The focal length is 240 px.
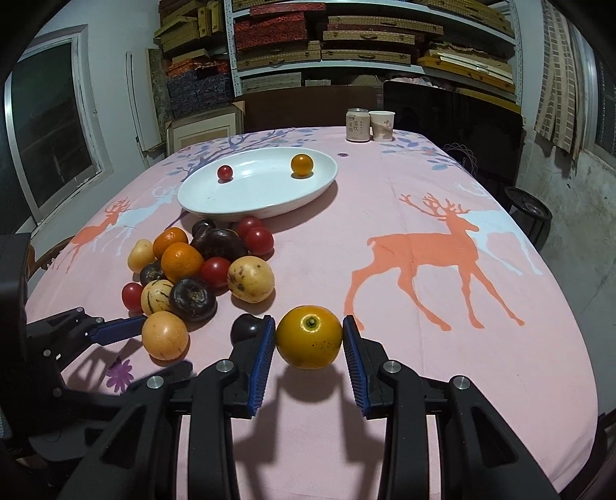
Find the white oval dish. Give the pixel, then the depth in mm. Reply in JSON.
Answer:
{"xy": [200, 200], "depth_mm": 344}

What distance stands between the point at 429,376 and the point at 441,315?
58 millimetres

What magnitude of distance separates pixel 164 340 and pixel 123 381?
66mm

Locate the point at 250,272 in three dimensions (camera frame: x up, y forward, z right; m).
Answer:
(-0.008, 0.185, -0.047)

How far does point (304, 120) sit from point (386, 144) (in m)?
0.940

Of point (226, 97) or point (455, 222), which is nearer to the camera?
point (455, 222)

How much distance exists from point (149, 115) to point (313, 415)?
1.932 meters

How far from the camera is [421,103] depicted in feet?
3.292

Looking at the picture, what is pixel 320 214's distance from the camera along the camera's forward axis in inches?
11.98

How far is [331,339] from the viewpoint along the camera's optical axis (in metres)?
0.106

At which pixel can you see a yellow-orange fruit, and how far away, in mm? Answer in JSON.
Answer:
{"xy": [309, 337], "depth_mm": 105}

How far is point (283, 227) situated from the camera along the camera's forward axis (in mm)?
287

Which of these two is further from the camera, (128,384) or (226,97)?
(226,97)

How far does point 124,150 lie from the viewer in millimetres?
1069

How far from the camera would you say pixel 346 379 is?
0.148m

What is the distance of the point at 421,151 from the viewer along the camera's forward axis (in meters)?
0.487

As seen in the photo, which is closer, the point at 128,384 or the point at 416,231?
the point at 128,384

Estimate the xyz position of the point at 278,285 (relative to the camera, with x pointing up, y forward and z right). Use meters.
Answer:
(-0.022, 0.219, -0.029)

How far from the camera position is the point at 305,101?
1192 millimetres

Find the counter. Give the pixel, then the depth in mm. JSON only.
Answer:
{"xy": [424, 365], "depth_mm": 147}
